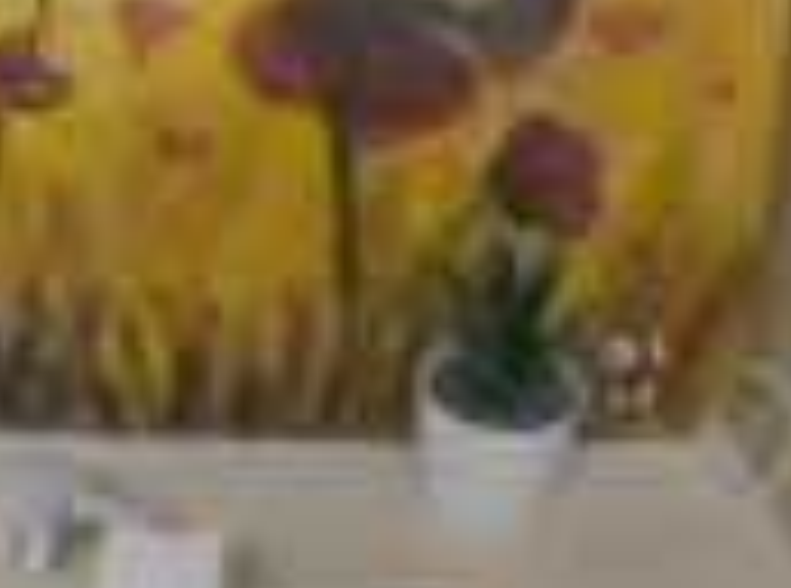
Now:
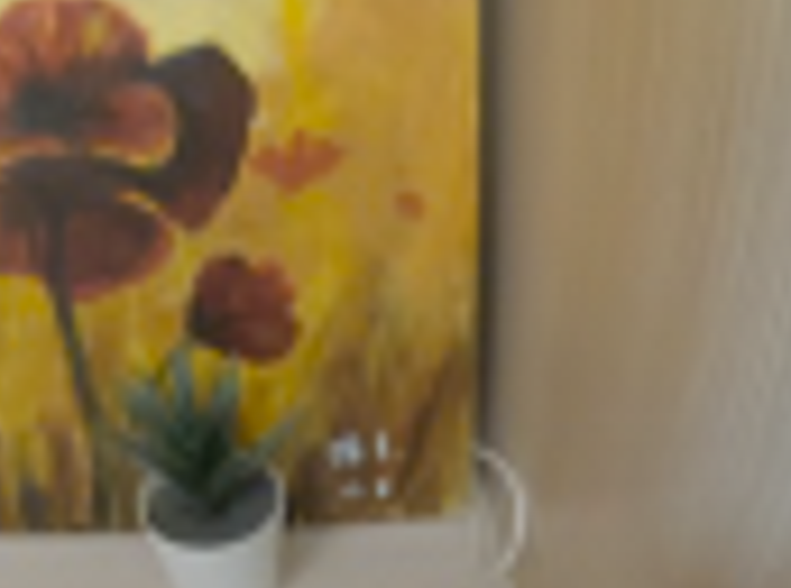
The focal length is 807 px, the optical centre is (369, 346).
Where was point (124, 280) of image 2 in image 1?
[421, 127]
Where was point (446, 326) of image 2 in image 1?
[738, 223]
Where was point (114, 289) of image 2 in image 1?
[408, 137]
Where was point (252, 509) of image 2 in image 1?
[551, 397]
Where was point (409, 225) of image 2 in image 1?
[720, 110]
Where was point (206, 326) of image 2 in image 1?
[507, 191]
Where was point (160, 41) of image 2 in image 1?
out of view
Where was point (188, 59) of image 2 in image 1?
out of view
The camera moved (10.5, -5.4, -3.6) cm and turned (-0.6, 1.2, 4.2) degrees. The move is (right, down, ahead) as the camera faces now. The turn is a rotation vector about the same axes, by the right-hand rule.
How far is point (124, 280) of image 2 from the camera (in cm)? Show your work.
In image 1: (421, 127)
Lens distortion: too large to triangulate
Depth by eye ≈ 31.2 cm
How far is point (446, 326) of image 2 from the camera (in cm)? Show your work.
In image 1: (738, 223)
Lens distortion: too large to triangulate
Depth by eye ≈ 33.5 cm
